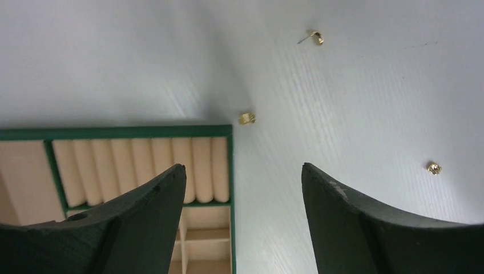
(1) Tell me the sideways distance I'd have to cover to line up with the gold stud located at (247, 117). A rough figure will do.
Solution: right: 4 millimetres
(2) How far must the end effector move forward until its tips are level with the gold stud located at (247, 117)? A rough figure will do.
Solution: 68 millimetres
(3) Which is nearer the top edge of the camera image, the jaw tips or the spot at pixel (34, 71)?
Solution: the spot at pixel (34, 71)
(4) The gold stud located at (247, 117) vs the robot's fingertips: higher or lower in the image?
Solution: higher
